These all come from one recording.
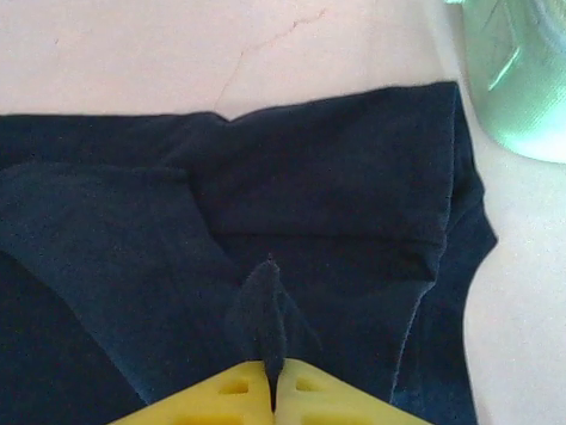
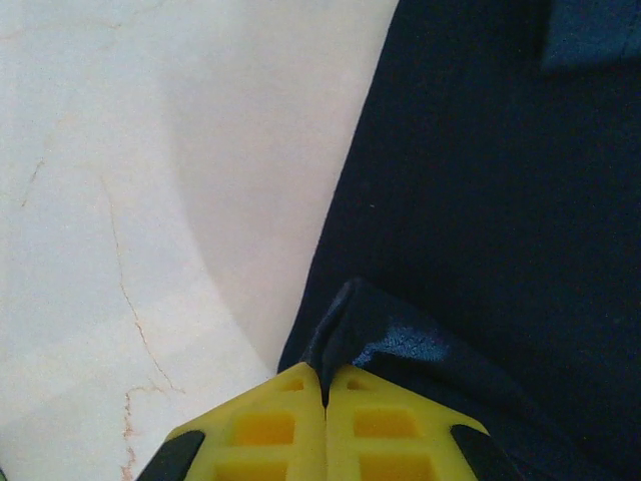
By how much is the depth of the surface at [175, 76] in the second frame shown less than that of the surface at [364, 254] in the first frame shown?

0.102 m

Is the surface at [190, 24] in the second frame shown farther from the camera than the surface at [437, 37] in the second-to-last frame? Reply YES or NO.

NO

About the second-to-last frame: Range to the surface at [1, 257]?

0.254 m

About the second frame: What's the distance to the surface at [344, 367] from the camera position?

0.088 m

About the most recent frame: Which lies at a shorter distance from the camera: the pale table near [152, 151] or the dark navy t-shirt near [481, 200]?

The dark navy t-shirt

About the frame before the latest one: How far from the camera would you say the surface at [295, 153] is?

0.258 m

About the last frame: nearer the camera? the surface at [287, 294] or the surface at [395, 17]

The surface at [395, 17]

